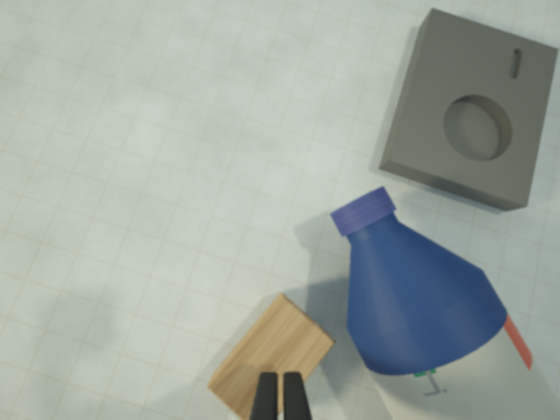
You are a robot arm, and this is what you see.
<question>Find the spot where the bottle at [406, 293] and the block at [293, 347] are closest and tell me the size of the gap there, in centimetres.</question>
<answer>0.8 centimetres</answer>
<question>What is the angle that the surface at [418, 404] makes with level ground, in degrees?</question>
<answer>49°</answer>
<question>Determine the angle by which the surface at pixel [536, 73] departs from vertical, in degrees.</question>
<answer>90°</answer>
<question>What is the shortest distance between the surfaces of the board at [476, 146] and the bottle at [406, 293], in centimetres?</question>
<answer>2.7 centimetres</answer>
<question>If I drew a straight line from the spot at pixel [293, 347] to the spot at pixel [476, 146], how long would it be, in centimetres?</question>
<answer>15.9 centimetres</answer>
